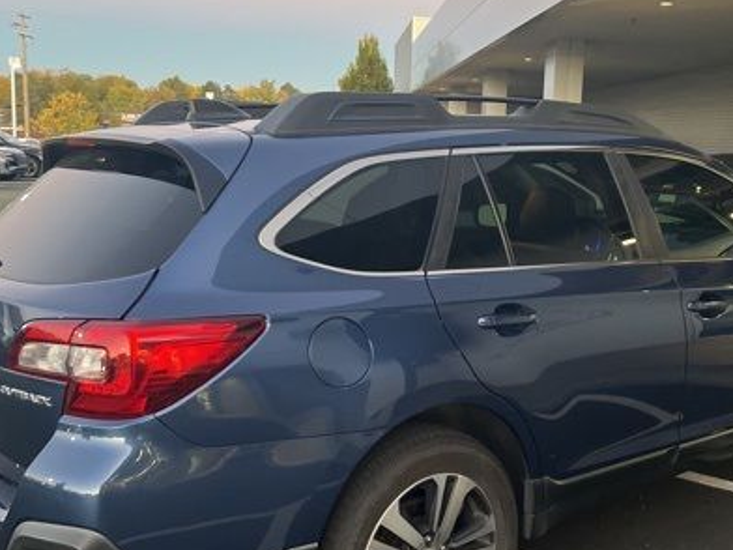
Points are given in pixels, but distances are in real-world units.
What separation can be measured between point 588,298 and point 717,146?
27.3m

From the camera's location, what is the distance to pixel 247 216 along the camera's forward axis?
2.53m

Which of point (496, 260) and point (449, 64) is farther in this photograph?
point (449, 64)

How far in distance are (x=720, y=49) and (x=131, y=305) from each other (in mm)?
23349

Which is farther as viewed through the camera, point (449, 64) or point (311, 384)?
point (449, 64)

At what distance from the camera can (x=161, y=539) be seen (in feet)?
7.56

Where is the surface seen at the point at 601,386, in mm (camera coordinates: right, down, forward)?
(842, 400, 3067)

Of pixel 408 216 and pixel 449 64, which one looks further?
pixel 449 64

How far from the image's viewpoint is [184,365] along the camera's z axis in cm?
232

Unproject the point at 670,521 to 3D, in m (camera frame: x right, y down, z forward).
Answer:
(1.36, 1.10, 3.81)

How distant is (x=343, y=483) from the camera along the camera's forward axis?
2501 mm

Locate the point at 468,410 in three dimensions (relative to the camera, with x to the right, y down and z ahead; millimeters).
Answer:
(330, 437, 2794)

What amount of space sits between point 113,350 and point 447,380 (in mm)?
970

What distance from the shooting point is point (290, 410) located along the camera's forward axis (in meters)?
2.39

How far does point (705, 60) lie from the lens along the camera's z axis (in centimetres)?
2541

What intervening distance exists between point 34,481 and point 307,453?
0.70 m

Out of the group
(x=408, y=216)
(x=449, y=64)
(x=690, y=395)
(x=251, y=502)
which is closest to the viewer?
(x=251, y=502)

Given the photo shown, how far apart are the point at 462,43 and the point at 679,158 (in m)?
29.5

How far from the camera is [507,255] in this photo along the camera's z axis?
295 cm

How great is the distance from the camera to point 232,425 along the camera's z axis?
234 cm

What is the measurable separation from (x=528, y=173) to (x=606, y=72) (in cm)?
2861

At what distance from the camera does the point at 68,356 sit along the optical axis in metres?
2.37

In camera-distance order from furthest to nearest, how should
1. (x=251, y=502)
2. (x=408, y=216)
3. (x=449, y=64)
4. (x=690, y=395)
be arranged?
(x=449, y=64) → (x=690, y=395) → (x=408, y=216) → (x=251, y=502)
